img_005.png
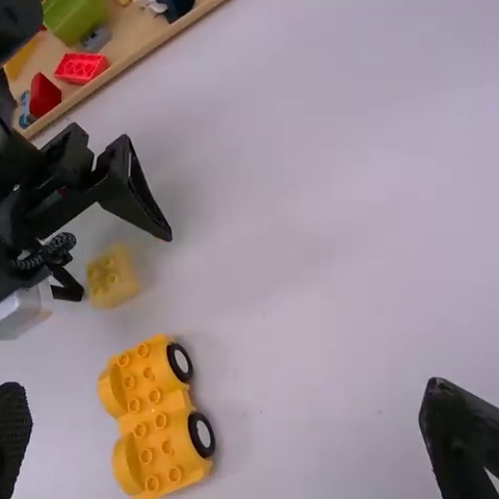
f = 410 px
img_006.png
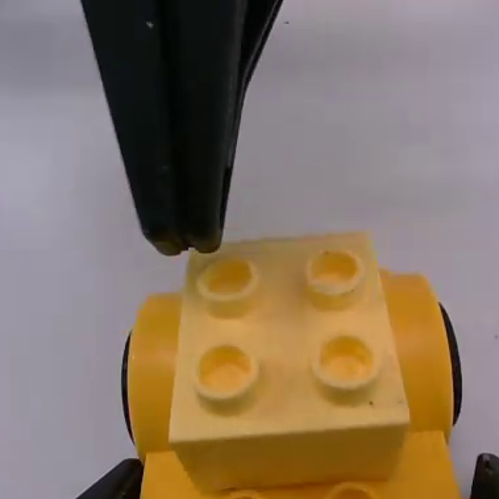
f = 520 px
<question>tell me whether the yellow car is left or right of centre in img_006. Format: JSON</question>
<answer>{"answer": "right"}</answer>
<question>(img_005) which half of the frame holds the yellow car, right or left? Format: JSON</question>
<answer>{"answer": "left"}</answer>
